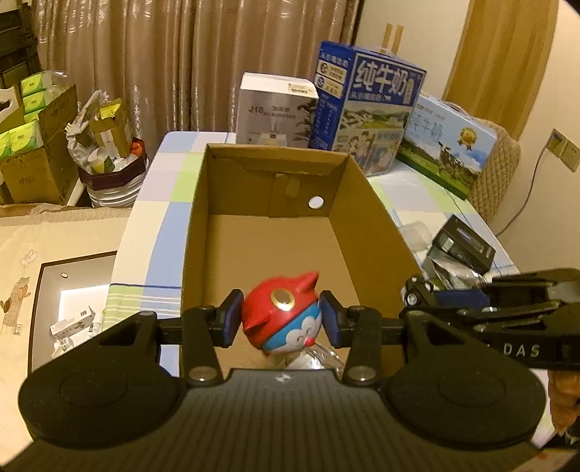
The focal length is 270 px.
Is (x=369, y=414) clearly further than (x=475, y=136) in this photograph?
No

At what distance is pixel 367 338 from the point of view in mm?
77

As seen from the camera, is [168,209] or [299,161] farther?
[168,209]

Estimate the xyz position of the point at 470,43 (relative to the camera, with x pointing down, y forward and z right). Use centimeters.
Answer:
(-54.8, 50.4, 55.2)

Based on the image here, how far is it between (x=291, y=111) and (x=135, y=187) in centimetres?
77.4

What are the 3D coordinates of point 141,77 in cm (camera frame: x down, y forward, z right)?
(-82.8, 115.6, -77.2)

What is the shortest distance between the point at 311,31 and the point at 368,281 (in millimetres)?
1364

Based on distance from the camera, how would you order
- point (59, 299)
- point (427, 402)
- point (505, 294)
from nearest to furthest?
point (427, 402), point (505, 294), point (59, 299)

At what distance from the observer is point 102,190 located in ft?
2.826

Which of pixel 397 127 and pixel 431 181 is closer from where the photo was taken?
pixel 397 127

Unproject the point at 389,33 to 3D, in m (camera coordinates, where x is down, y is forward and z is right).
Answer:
(-0.801, 0.828, 0.435)

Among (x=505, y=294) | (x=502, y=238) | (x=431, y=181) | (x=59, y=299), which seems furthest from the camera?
(x=502, y=238)

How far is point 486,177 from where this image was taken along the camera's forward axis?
792 mm

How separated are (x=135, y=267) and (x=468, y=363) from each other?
38.1cm

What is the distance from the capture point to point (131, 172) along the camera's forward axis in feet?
2.961

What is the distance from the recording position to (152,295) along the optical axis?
1.024 ft

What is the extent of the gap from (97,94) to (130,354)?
1.170 m

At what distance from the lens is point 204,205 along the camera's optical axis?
0.352 meters

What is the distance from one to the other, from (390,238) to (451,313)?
0.155m

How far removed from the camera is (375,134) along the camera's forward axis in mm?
511

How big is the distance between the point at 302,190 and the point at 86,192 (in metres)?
1.009

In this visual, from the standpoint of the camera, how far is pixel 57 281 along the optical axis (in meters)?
0.490

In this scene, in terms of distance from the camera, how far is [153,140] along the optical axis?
1.447 m
